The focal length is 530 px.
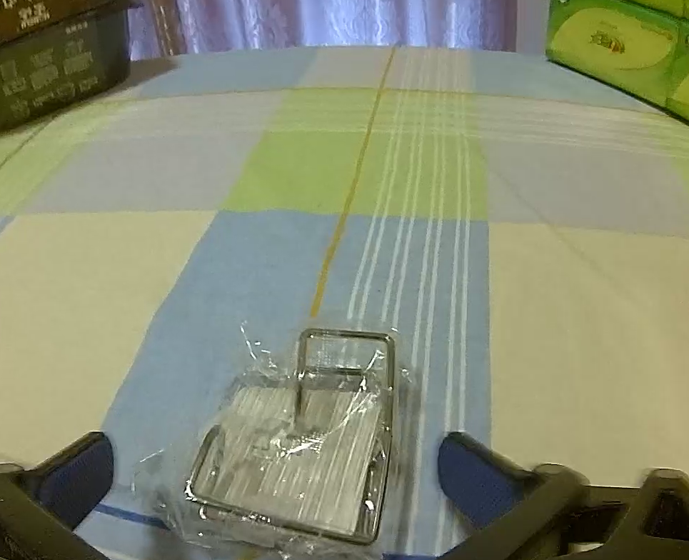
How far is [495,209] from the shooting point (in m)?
0.281

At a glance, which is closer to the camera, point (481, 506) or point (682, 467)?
point (481, 506)

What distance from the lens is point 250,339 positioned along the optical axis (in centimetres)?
21.8

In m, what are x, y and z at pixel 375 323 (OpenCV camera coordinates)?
(0.013, 0.018, 0.223)

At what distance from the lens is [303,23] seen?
1286 millimetres

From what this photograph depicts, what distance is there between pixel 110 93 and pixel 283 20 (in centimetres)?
95.5

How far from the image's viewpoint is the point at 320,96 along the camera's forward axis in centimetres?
40.1

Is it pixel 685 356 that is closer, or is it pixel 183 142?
pixel 685 356

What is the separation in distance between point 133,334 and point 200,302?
0.034 metres

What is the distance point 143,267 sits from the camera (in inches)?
10.08

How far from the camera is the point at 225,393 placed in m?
0.198

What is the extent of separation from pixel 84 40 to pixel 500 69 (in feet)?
1.210

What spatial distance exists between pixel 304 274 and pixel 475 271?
0.080 metres

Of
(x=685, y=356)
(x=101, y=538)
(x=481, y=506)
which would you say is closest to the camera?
(x=481, y=506)

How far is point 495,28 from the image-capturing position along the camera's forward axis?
120.8 centimetres

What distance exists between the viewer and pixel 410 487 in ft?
0.549

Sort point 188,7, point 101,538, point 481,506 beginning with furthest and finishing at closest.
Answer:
1. point 188,7
2. point 101,538
3. point 481,506

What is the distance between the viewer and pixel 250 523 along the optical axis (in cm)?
12.0

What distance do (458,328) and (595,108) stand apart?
0.276m

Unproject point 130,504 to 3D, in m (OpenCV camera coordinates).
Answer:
(-0.072, 0.078, 0.162)

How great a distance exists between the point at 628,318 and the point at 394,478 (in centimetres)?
13.2

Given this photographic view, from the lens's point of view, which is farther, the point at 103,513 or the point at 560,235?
the point at 560,235

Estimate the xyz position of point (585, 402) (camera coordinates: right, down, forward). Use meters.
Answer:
(0.094, 0.045, 0.188)
